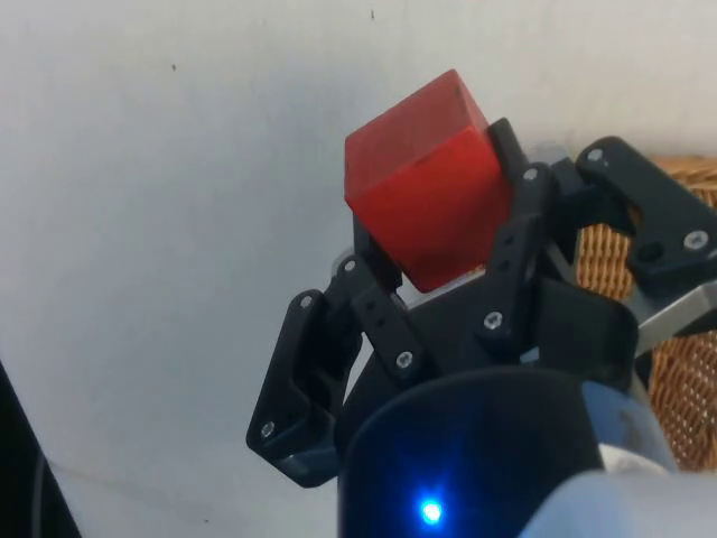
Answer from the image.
> Estimate how far from the lens the point at [156, 480] is. Answer in cm. A rough figure will do. Don't use digits.
fifty-eight centimetres
> how much further is the point at [205, 218] than the point at [510, 46] from the cam
Answer in cm. A rough figure will do. Don't use digits.
six centimetres
> Could you estimate how far the point at [408, 81] is from the camera in cm? A rough figure will do. Don't use digits.
thirty-eight centimetres
